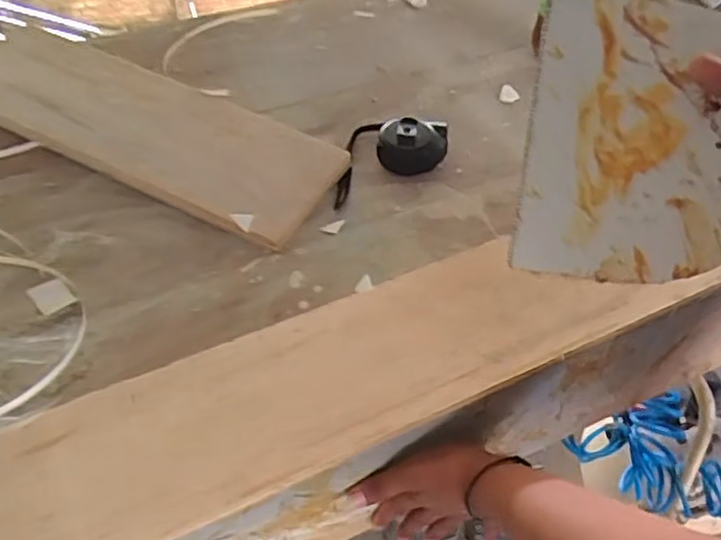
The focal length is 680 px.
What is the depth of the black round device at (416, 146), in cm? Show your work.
Endpoints: (376, 146), (448, 146)
True span ~ 7.1 cm
Span in pixels = 448 - 376 = 72 px
Distance = focal length * true span / span in pixels = 680 * 7.1 / 72 = 67.1 cm
